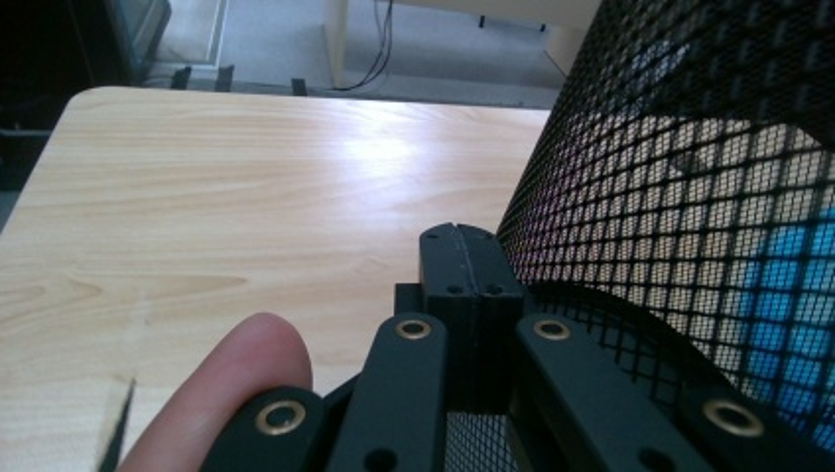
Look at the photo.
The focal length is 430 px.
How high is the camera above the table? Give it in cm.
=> Around 21.5 cm
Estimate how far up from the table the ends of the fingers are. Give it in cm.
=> Around 13.0 cm
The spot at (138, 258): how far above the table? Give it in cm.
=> Around 0.0 cm
